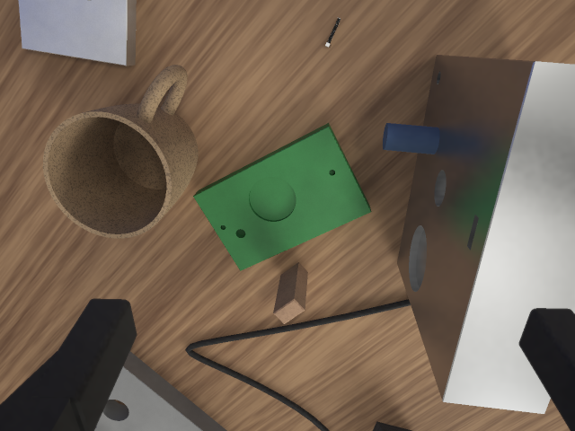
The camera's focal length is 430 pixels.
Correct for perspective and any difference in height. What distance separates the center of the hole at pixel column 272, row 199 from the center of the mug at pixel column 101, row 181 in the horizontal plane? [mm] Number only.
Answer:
102
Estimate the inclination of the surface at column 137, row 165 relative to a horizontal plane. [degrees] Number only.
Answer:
0
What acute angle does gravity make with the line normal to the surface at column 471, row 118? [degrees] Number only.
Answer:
90
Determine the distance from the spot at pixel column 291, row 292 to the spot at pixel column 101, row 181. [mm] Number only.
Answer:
167
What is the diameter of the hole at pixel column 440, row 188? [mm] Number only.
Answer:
23
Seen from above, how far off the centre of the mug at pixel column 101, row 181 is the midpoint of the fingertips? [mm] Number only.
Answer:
138
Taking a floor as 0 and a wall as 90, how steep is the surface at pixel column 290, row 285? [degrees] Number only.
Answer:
90
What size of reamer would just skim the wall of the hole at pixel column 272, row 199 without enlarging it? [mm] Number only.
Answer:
37
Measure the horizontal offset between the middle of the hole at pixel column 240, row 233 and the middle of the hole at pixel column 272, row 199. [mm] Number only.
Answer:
40
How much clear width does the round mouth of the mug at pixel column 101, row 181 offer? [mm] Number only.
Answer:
76
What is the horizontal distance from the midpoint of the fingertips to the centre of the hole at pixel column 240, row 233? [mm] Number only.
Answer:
103
